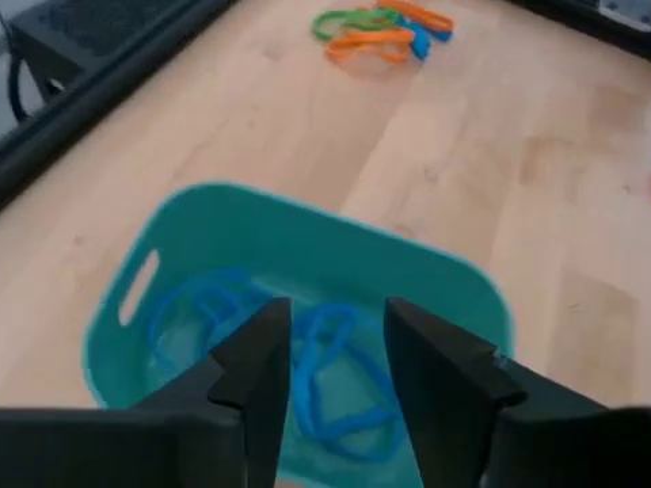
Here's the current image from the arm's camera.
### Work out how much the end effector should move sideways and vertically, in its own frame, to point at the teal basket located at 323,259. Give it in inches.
Right: 0.1 in, then down: 0.9 in

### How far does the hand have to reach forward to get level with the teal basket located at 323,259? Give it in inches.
About 3.9 in

